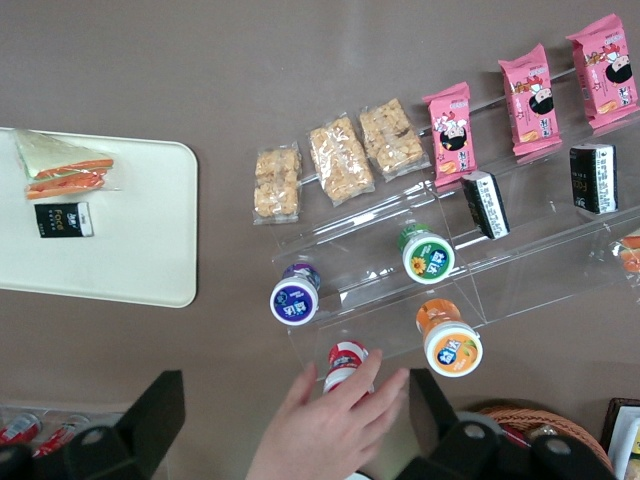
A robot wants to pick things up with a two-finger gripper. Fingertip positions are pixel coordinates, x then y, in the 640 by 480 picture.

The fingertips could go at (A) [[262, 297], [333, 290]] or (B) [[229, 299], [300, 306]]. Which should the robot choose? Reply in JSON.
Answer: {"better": "A", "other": "finger_hits_object"}

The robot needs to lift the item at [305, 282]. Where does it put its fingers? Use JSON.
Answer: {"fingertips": [[268, 282], [326, 304]]}

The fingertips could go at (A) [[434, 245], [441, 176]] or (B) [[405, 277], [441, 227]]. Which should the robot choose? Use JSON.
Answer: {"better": "B", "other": "finger_hits_object"}

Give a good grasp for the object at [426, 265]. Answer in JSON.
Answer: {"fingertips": [[397, 271], [451, 234]]}

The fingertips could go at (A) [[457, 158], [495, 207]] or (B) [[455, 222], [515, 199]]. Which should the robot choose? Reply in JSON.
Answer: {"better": "B", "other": "finger_hits_object"}

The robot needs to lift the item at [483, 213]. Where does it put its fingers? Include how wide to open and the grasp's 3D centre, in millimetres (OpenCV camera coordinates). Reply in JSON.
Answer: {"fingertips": [[462, 210], [503, 196]], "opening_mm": 51, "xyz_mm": [190, -44, 461]}

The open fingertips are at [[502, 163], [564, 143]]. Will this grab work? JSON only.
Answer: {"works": false, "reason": "off_balance"}

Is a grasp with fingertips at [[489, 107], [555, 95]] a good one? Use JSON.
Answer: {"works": true}

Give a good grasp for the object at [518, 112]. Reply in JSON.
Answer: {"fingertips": [[492, 119], [554, 97]]}

